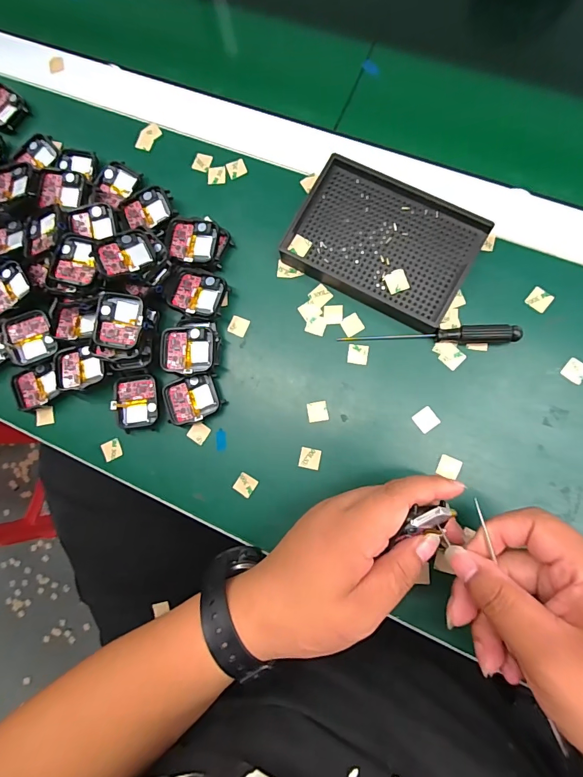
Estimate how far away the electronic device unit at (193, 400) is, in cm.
32.0
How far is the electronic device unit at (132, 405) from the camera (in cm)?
32.5
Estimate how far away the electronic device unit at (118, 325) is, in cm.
30.6
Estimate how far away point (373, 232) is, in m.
0.302
